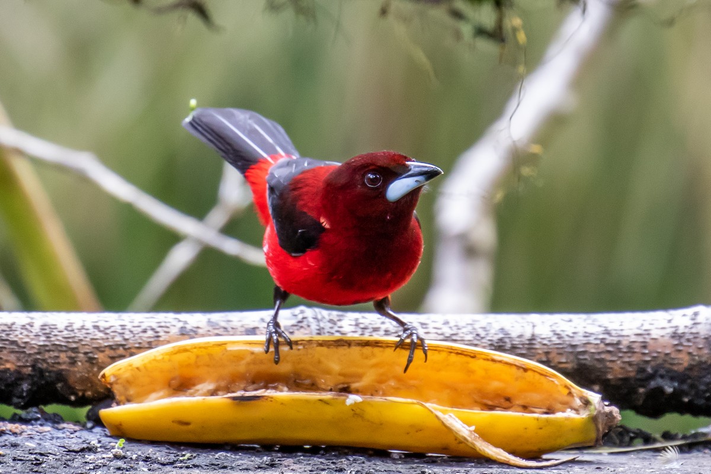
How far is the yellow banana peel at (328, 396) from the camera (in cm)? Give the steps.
Endpoints: (99, 376), (618, 416)
Real size: about 15.2 cm
Size in the image = sqrt((618 - 99)^2 + (416 - 376)^2) = 521 px
Focal length: about 10380 px
Distance = focal length * real size / size in the image = 10380 * 15.2 / 521 = 302.8 cm
